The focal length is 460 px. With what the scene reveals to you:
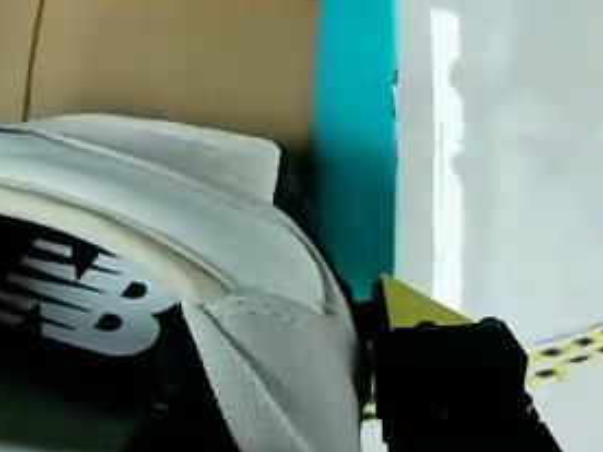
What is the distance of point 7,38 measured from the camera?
318mm

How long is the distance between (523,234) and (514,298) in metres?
0.210

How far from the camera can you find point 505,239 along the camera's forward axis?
135.5 centimetres

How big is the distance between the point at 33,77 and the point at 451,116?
1168 mm

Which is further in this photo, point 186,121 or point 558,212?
point 558,212

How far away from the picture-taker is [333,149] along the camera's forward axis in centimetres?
34.0

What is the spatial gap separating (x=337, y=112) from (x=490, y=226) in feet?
3.758

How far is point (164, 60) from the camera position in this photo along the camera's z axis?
1.165 feet

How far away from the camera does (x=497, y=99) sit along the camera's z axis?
130.2 cm

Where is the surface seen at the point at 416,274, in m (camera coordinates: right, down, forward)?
(0.319, 0.143, 1.287)

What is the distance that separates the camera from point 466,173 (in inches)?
51.15

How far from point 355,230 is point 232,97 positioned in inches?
6.20

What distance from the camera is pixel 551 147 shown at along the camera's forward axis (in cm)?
137.1

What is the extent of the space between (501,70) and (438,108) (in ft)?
0.911

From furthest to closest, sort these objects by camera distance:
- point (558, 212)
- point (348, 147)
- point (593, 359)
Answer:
1. point (593, 359)
2. point (558, 212)
3. point (348, 147)

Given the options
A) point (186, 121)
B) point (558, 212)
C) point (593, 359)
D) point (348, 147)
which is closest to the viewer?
point (348, 147)

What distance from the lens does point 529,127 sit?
1.343 meters

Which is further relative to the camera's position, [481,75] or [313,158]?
[481,75]

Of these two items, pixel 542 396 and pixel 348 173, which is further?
pixel 542 396

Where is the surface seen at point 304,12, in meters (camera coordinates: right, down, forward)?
(0.001, -0.186, 0.374)

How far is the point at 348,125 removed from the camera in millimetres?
312

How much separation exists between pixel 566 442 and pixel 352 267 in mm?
1847

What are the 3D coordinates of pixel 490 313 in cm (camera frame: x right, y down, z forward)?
(57.8, 29.9, 136.3)
